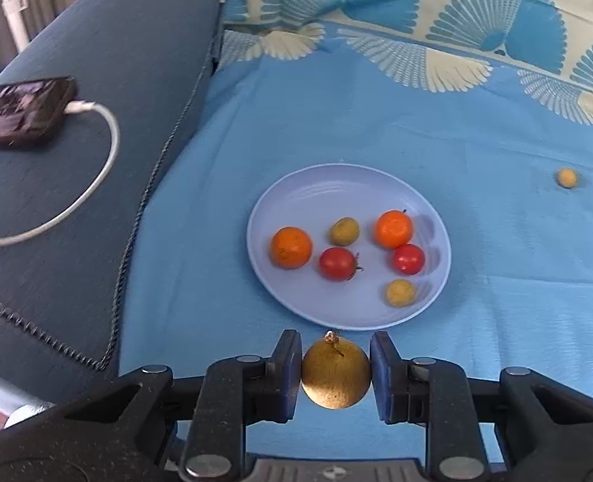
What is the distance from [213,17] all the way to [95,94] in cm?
30.3

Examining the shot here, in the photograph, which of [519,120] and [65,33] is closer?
[65,33]

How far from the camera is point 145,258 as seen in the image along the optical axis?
353 mm

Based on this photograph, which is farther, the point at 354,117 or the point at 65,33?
the point at 354,117

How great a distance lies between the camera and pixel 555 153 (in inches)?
20.45

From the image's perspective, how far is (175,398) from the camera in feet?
0.309

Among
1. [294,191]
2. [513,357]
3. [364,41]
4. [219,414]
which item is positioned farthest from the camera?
[364,41]

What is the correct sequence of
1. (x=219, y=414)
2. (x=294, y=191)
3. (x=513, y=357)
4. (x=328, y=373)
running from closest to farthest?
1. (x=219, y=414)
2. (x=328, y=373)
3. (x=513, y=357)
4. (x=294, y=191)

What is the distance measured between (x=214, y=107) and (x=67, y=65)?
0.767 ft

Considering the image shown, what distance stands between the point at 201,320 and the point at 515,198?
0.378 meters

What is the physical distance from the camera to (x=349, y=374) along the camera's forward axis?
129 mm

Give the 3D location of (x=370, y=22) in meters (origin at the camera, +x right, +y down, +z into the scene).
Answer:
(0.112, -0.350, 0.621)

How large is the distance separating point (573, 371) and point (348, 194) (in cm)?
29.1

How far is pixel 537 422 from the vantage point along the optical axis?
0.217 ft

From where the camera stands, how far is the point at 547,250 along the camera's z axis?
42.2 cm

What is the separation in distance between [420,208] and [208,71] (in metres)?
0.356

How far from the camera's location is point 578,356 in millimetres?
344

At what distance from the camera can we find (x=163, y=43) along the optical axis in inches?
16.61

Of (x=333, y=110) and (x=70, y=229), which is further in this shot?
(x=333, y=110)

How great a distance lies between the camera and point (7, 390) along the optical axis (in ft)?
0.718

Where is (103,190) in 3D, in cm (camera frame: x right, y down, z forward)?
(-15.3, -3.9, 31.4)

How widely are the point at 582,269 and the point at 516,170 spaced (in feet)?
0.511

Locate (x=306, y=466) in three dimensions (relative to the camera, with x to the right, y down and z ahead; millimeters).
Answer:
(1, 36, 62)
